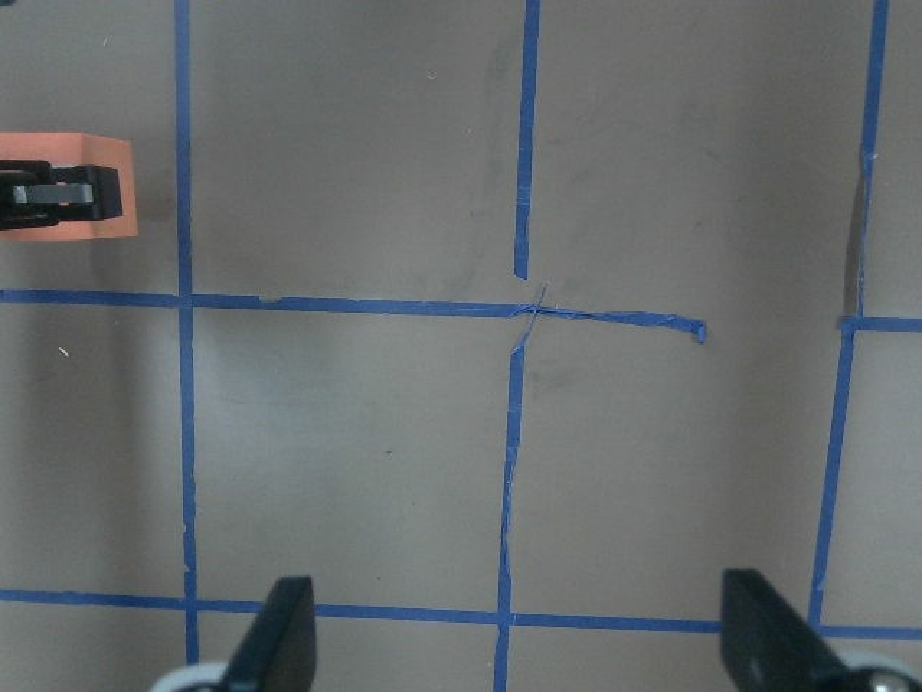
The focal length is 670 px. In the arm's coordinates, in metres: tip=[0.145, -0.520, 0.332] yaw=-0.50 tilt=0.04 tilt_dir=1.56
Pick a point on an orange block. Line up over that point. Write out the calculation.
Orange block: at (55, 147)
Going straight down, the gripper lands at: (492, 394)
Gap right in the image ≈ -0.239 m
Gap up in the image ≈ 0.158 m
Image right, in the arm's axes = (cos(yaw), sin(yaw)) = (cos(-0.50), sin(-0.50)) = (0.878, -0.479)
Image up, in the arm's axes = (-sin(yaw), cos(yaw)) = (0.479, 0.878)
Move = gap right × image right + gap up × image up = -0.239 × (0.878, -0.479) + 0.158 × (0.479, 0.878) = (-0.134, 0.253) m
Goal = tip + move = (0.145, -0.520) + (-0.134, 0.253) = (0.011, -0.267) m
Length of the move = √((-0.134)² + 0.253²) = 0.286 m
Lined up before moving (within 0.02 m)? 0.286 ≥ 0.02, so no
